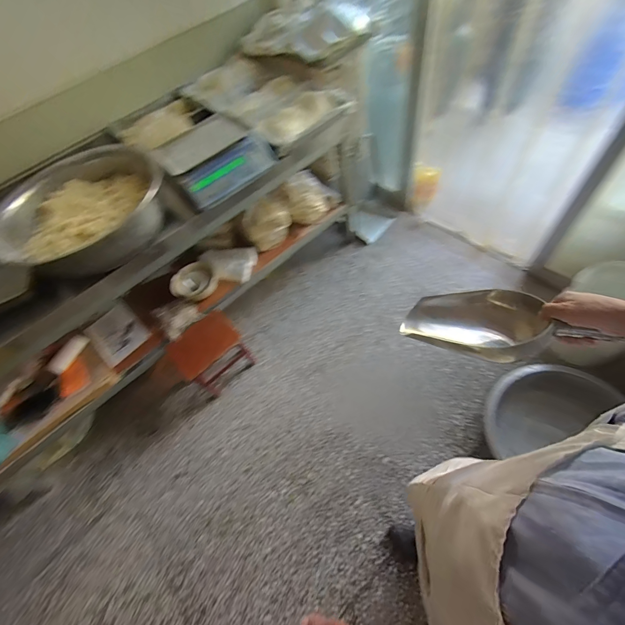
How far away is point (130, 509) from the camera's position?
1379 mm

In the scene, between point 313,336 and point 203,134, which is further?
point 313,336

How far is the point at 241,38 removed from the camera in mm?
1426

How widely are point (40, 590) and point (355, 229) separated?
2.37 metres

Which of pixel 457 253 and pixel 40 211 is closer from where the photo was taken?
pixel 40 211

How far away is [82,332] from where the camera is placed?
1462 millimetres

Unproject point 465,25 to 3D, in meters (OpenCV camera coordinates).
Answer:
(0.917, -1.718, 1.864)

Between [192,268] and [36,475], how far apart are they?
4.003ft

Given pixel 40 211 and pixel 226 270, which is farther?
pixel 226 270

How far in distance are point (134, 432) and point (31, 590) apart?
2.279 ft

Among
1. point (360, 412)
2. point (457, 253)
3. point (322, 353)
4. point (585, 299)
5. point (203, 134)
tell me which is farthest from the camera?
point (457, 253)

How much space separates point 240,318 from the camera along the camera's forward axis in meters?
1.91

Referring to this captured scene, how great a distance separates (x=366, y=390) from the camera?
149.2cm

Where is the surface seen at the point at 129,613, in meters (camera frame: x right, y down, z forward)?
(-0.704, 1.156, 1.200)

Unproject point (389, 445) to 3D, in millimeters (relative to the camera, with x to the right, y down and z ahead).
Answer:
(330, 575, 1345)

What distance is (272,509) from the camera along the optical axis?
128.7 centimetres

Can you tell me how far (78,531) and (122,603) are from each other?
0.37 m

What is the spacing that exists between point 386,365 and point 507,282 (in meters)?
0.82

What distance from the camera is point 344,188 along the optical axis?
6.554 feet

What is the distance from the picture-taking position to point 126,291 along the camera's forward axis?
60.44 inches

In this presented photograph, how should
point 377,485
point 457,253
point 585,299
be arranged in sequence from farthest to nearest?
point 457,253 > point 377,485 > point 585,299

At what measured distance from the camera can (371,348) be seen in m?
1.61

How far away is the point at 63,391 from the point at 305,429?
1.07m
